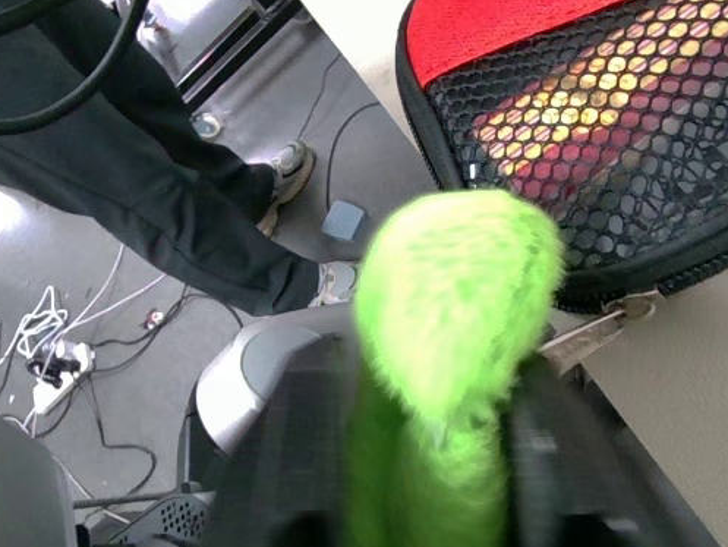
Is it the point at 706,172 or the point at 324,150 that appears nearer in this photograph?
the point at 706,172

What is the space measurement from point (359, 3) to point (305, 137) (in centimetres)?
96.9

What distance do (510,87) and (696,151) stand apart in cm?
4.8

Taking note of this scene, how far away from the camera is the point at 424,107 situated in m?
0.162

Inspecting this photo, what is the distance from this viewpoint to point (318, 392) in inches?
2.86

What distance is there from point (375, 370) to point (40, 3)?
0.662 feet

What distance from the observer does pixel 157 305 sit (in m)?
1.256

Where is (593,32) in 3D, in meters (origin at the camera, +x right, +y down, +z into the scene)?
(0.055, -0.058, 0.143)

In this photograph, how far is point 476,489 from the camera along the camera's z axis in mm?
66

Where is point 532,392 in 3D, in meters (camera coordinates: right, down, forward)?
(0.021, 0.015, 0.071)

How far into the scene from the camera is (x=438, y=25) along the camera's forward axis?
0.169m

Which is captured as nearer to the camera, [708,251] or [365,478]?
[365,478]

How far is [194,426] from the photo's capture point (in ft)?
1.181

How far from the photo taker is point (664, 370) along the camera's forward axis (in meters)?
0.135

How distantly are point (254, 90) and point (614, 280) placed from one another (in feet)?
4.220

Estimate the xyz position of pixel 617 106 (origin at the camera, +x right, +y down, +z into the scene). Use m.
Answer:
(0.057, -0.037, 0.133)

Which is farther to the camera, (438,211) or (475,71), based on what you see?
(475,71)

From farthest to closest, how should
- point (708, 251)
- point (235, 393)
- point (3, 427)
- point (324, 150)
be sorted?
1. point (324, 150)
2. point (235, 393)
3. point (3, 427)
4. point (708, 251)

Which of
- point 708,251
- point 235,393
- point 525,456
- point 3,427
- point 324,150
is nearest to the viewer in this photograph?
point 525,456

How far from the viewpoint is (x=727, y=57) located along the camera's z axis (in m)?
0.124

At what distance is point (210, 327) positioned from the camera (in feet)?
3.770

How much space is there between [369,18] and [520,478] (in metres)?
0.204

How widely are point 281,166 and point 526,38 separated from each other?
1004mm
